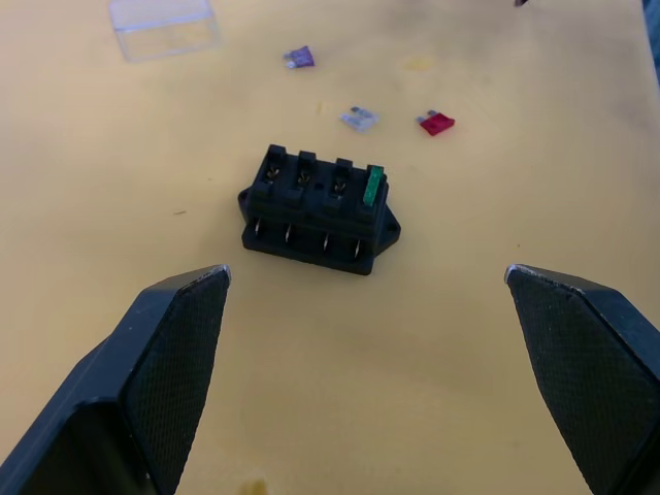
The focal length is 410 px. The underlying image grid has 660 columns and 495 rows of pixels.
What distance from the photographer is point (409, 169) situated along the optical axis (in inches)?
9.25

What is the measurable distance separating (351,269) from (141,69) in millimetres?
206

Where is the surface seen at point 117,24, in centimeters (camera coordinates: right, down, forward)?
(-14.7, -15.2, 27.6)

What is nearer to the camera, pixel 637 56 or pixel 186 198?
pixel 186 198

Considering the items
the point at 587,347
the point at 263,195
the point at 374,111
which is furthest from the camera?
the point at 374,111

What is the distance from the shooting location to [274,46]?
0.965 feet

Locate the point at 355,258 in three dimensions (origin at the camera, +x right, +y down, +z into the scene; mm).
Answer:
(11, 6, 185)

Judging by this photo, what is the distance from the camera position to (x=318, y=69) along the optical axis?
282 mm

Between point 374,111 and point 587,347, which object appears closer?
point 587,347

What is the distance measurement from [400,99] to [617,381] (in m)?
0.235

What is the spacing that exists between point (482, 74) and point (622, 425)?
272 mm

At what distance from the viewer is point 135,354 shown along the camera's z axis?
0.197ft

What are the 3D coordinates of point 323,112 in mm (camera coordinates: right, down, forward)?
(-4, -84, 259)

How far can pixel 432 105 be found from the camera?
0.868ft

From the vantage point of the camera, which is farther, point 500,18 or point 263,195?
point 500,18

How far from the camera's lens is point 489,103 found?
0.267 meters

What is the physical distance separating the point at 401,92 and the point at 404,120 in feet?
0.088

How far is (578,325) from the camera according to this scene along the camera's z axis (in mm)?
74

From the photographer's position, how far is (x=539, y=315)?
8.8 cm

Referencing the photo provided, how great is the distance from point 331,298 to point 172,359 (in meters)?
0.127

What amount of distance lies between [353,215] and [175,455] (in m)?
0.121

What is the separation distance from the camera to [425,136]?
9.83 inches

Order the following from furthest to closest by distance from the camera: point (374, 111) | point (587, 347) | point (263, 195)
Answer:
point (374, 111) > point (263, 195) > point (587, 347)
